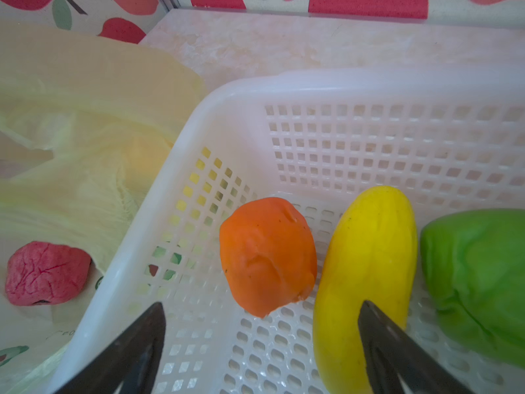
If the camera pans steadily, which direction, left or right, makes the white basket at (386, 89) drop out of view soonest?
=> left
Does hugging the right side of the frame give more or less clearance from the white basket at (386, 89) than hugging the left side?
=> less
